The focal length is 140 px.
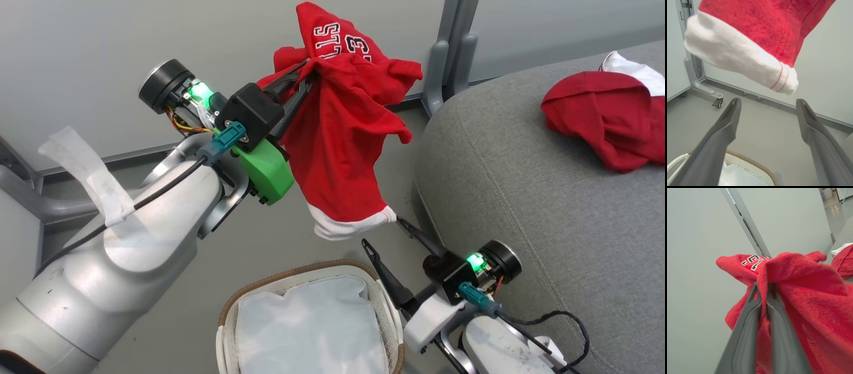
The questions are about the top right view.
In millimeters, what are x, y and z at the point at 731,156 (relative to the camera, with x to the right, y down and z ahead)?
(-94, 210, 446)

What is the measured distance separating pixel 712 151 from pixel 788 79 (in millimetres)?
63

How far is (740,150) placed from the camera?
0.629 meters

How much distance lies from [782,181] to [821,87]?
1.521ft

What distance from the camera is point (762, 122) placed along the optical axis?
0.794 metres

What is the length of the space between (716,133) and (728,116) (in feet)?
0.052

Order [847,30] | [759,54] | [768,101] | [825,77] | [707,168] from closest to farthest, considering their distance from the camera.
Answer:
1. [707,168]
2. [759,54]
3. [847,30]
4. [825,77]
5. [768,101]

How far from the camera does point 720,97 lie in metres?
0.832

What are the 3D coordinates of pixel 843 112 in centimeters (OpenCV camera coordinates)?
(43.0, 10.2, 69.3)

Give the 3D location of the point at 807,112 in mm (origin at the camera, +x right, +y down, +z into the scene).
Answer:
(31, 13, 89)

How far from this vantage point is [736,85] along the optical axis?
0.915 meters

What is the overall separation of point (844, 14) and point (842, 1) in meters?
0.045

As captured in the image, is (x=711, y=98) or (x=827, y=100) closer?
(x=827, y=100)

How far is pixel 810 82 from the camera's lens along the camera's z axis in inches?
27.22

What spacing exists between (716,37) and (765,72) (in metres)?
0.035

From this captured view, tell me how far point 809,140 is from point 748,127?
0.696 m

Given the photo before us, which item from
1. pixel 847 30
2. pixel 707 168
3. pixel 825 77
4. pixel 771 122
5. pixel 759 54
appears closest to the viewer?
pixel 707 168

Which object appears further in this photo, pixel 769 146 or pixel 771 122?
pixel 771 122

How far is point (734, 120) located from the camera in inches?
3.59

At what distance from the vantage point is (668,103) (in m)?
0.867

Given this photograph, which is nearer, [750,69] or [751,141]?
[750,69]

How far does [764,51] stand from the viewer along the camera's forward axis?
0.090 m

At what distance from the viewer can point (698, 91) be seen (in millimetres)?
864
